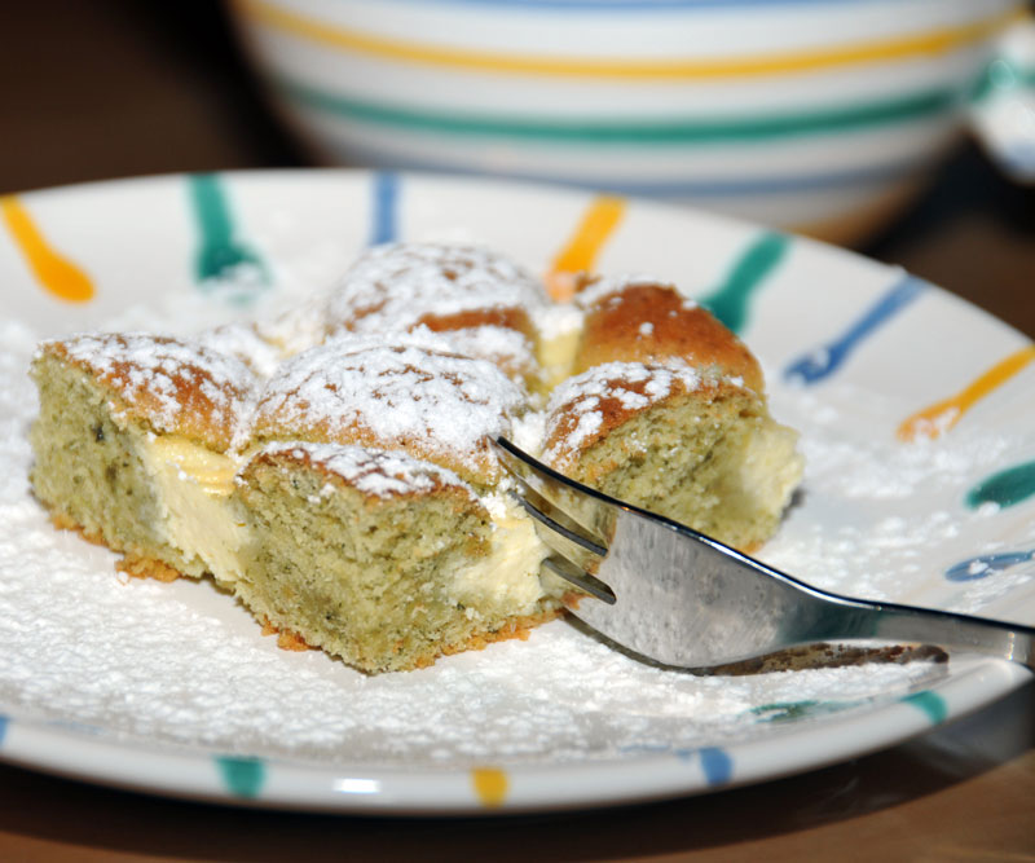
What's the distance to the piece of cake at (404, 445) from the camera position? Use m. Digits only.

0.326

